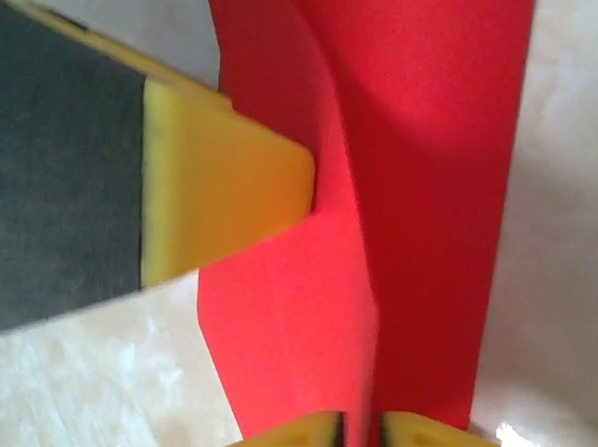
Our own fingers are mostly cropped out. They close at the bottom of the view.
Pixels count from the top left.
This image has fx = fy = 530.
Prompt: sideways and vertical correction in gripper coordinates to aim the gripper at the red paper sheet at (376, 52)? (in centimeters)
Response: Right: 0.3 cm and up: 5.9 cm.

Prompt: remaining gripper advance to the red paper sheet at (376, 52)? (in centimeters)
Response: Approximately 5.2 cm.

